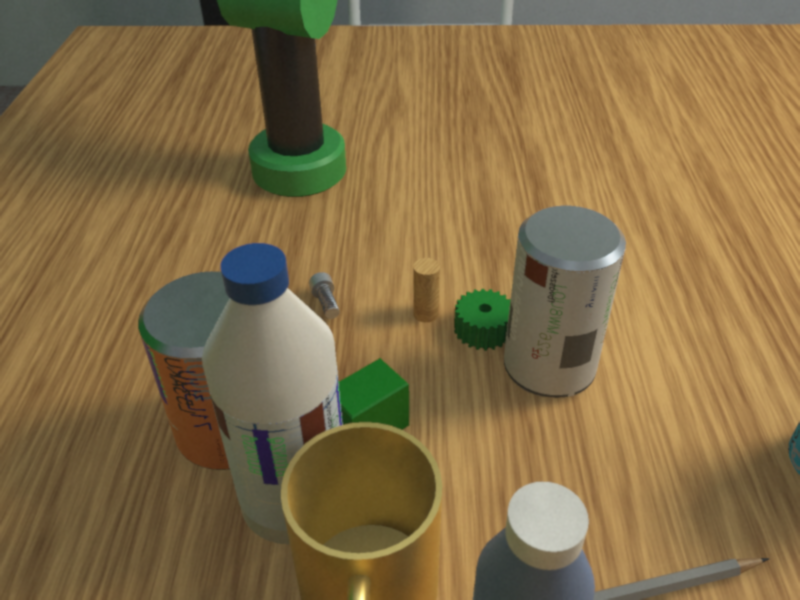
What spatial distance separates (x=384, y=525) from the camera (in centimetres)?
45.0

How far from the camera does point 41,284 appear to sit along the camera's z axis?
0.63 metres

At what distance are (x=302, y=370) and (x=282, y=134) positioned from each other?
1.255 feet

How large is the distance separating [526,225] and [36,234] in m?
0.45

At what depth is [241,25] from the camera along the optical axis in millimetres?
640

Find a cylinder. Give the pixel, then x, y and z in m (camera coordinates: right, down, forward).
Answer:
[426,290], at (0.020, -0.007, 0.566)

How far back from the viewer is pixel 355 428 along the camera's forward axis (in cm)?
39.1

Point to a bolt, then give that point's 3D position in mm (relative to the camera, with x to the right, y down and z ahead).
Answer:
[324,293], at (-59, -5, 593)

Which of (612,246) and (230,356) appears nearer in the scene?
(230,356)

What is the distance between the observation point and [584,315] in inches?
18.62

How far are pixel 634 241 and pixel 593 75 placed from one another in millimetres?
328

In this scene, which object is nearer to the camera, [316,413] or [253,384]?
[253,384]

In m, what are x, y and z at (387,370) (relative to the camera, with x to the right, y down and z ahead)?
(-0.008, 0.046, 0.491)

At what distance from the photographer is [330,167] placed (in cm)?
71.1

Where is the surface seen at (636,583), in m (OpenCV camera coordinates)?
(0.130, 0.156, 0.417)

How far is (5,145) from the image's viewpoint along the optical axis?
799 millimetres

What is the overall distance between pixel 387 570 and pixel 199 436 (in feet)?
0.55

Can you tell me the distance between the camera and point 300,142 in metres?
0.70

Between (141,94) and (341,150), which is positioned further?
(141,94)
